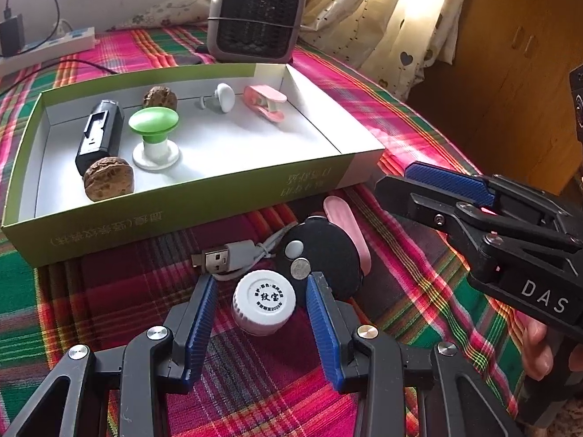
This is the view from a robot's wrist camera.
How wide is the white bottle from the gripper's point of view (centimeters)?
2.6
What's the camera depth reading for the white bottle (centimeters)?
11.0
